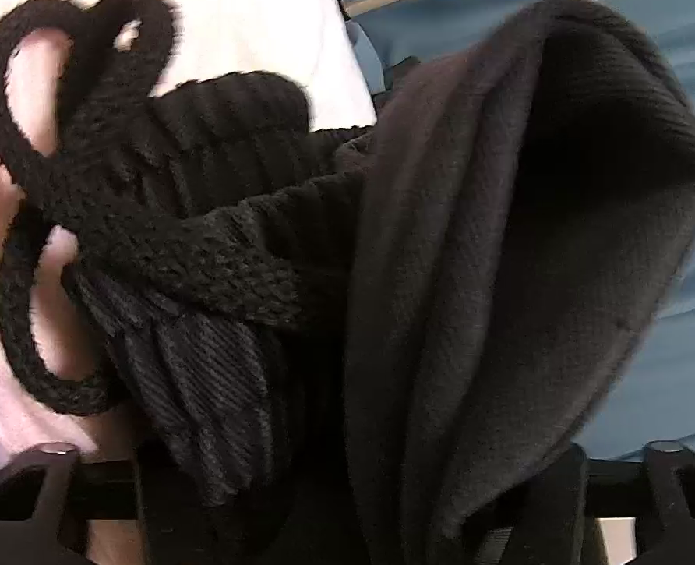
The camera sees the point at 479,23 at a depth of 122.1 centimetres.
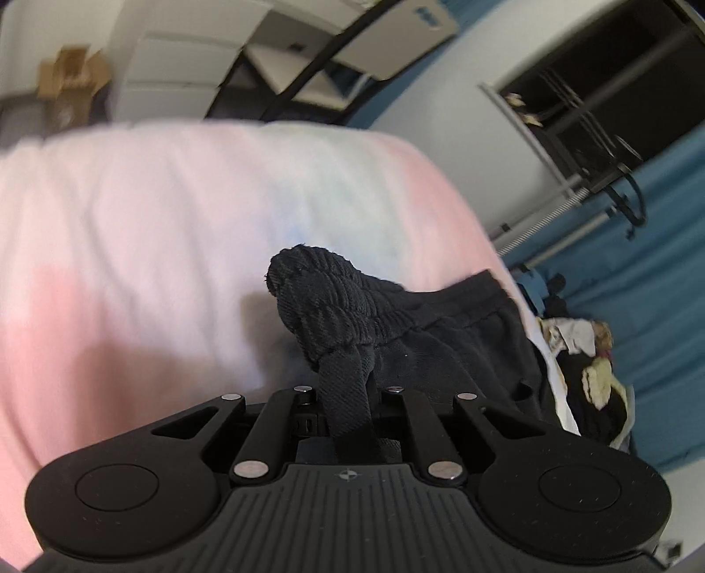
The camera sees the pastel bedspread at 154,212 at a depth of 18.1 centimetres.
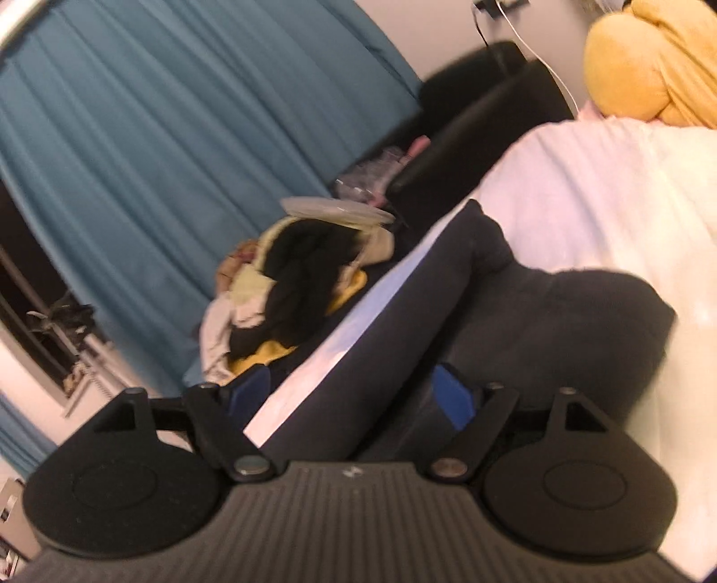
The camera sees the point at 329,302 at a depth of 83.9 centimetres.
